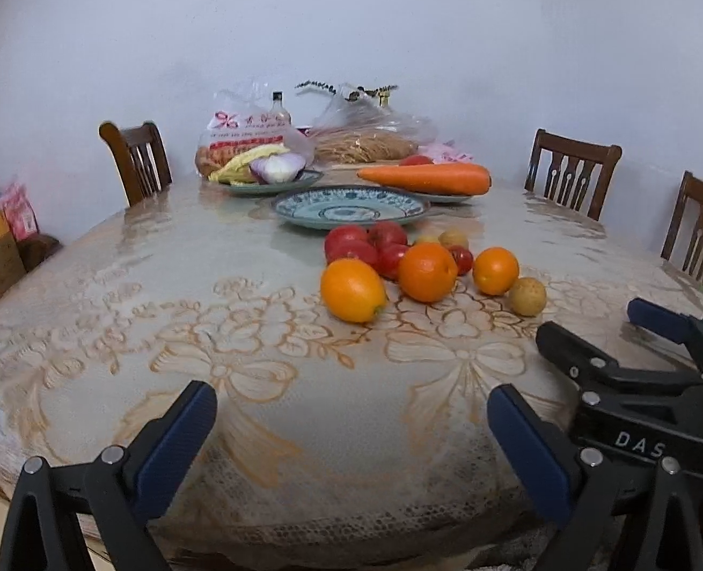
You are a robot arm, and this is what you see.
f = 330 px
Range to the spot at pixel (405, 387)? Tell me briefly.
The distance from the camera to the spot at pixel (405, 387) is 13.4 cm.
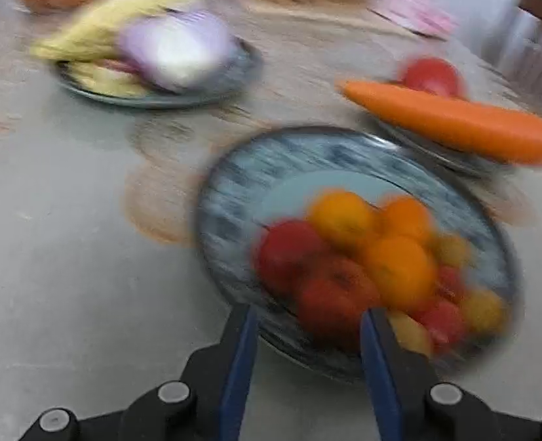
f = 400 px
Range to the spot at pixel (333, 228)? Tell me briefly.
The distance from the camera to the spot at pixel (333, 228) is 17.2 cm.
